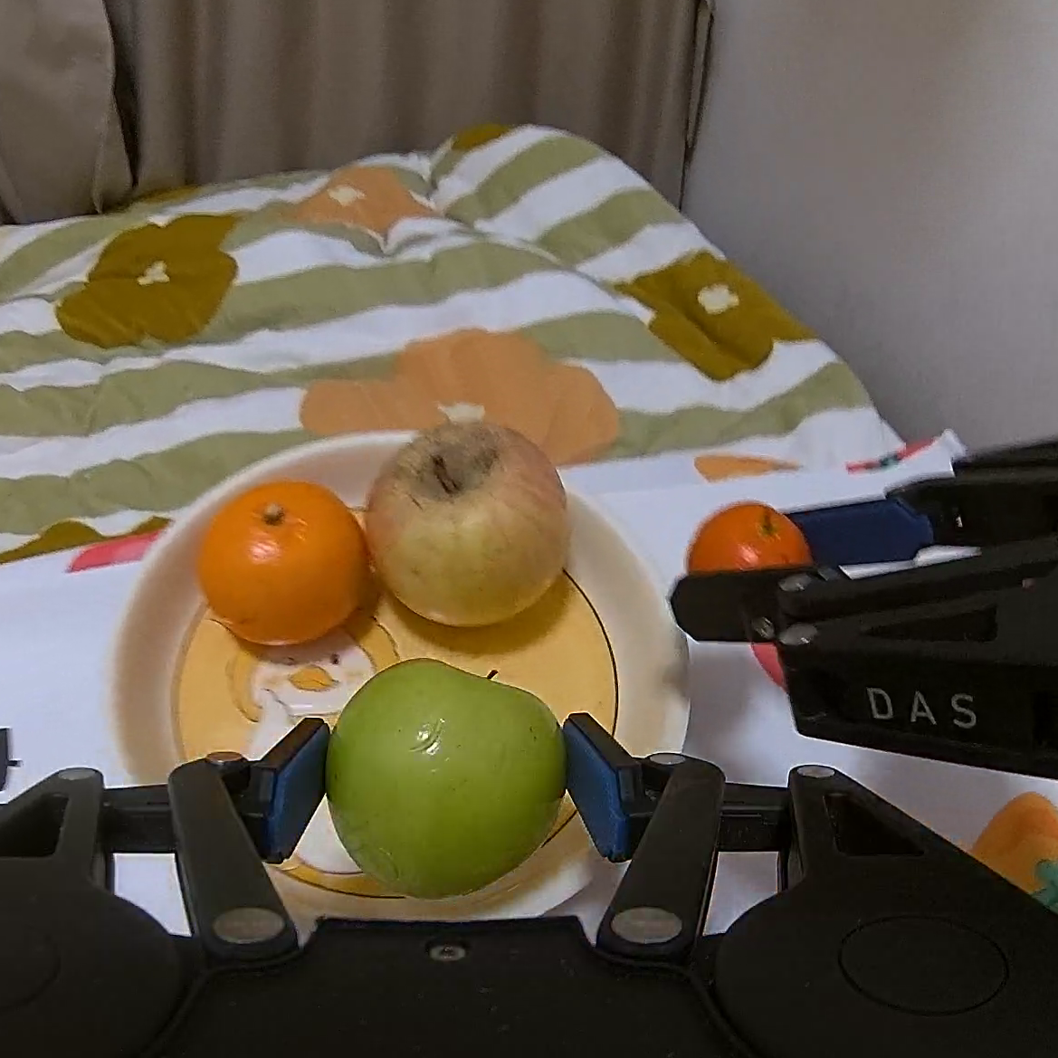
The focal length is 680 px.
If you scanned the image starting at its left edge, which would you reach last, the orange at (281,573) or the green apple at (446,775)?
The green apple.

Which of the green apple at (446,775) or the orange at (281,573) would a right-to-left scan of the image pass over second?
The orange.

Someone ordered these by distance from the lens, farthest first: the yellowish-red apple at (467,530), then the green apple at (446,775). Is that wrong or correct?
Correct.

